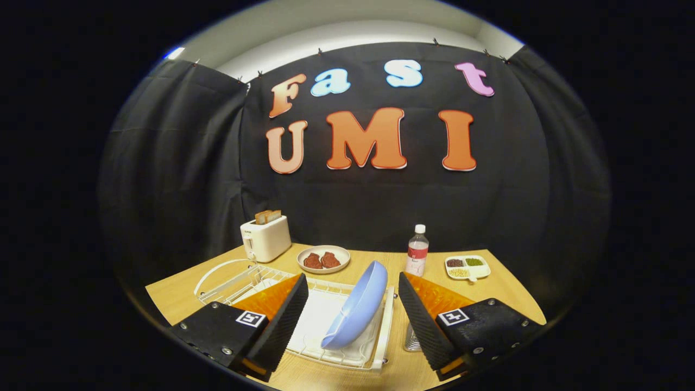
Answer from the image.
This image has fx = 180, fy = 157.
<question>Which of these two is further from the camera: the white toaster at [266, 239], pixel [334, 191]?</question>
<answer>pixel [334, 191]</answer>
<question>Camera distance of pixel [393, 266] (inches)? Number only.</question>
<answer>21.5</answer>
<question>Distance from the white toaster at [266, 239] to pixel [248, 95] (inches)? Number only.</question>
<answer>45.1</answer>
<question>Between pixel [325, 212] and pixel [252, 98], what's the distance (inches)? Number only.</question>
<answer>40.4</answer>
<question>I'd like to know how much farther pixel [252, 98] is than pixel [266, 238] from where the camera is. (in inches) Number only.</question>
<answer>11.3</answer>
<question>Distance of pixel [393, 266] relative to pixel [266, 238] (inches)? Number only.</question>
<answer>17.9</answer>
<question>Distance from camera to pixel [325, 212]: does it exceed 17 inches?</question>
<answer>yes</answer>
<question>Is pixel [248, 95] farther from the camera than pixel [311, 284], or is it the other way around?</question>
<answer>pixel [248, 95]</answer>
